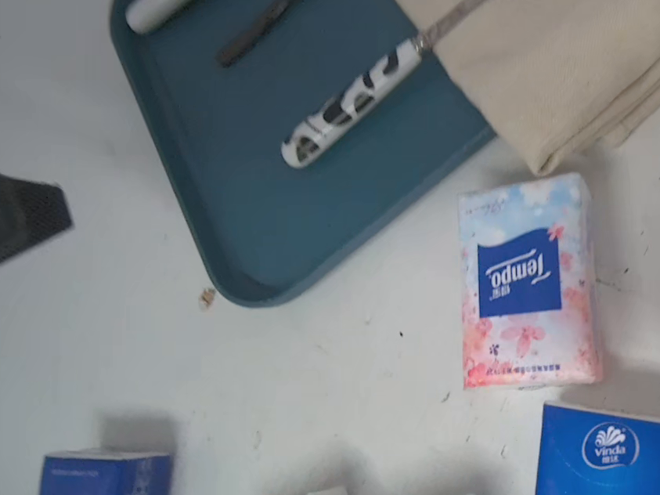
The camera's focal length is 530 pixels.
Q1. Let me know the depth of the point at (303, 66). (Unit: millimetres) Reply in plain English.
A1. The camera sees the point at (303, 66) at a depth of 295 millimetres.

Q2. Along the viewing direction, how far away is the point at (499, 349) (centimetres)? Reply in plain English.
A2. The camera is separated from the point at (499, 349) by 19.3 centimetres.

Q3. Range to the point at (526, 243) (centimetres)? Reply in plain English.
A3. The distance between the lens and the point at (526, 243) is 19.5 centimetres.

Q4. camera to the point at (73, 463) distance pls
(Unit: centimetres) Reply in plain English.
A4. The estimated depth of the point at (73, 463) from the camera is 29.1 centimetres.

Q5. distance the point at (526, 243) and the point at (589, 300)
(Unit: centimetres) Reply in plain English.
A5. In the real scene, the point at (526, 243) and the point at (589, 300) are separated by 3.2 centimetres, point to point.

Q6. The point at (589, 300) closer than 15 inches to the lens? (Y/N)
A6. Y

